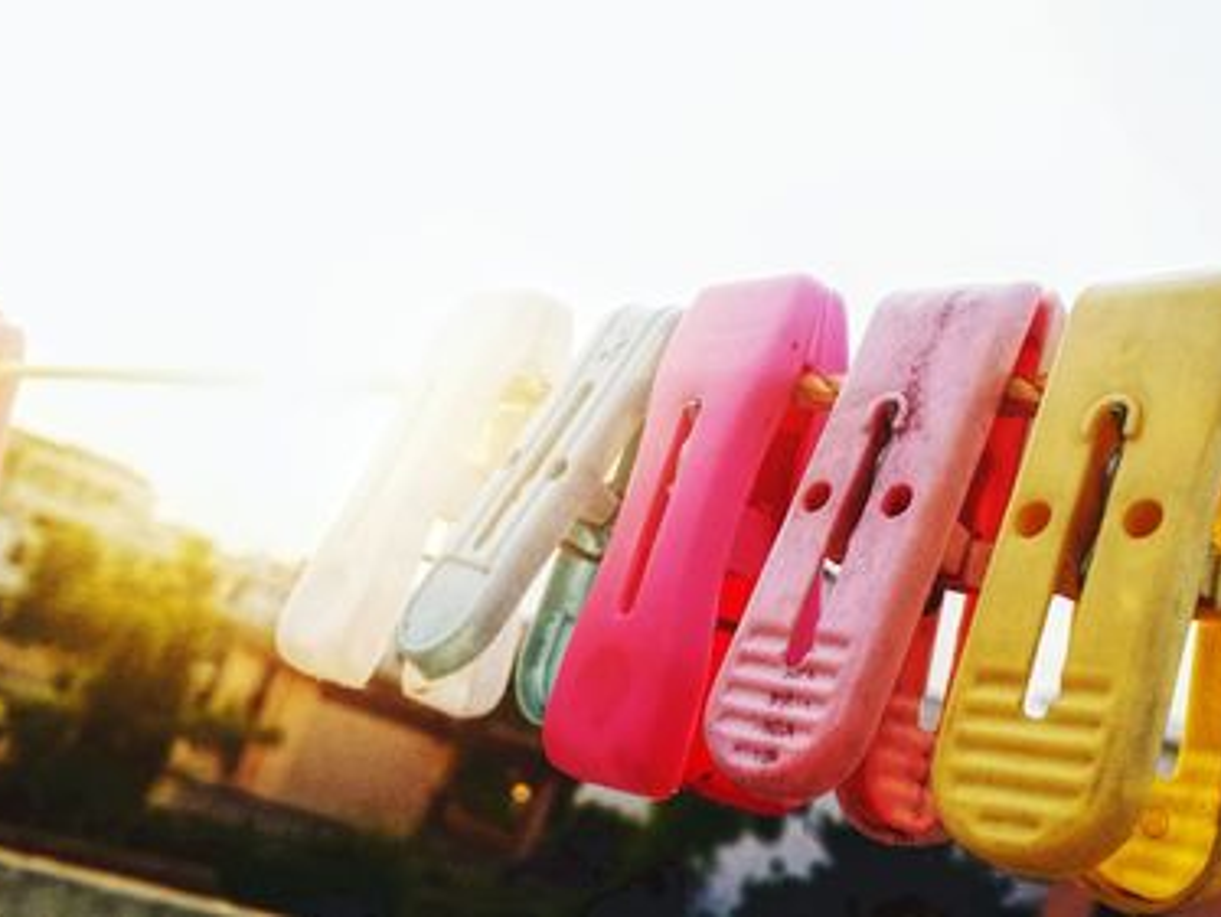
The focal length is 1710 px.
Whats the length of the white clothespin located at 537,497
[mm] 69 millimetres.
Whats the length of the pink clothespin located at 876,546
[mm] 75 millimetres.
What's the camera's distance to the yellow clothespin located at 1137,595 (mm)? 204 millimetres.
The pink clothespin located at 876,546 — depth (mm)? 229 millimetres.
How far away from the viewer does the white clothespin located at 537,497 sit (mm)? 270 millimetres.
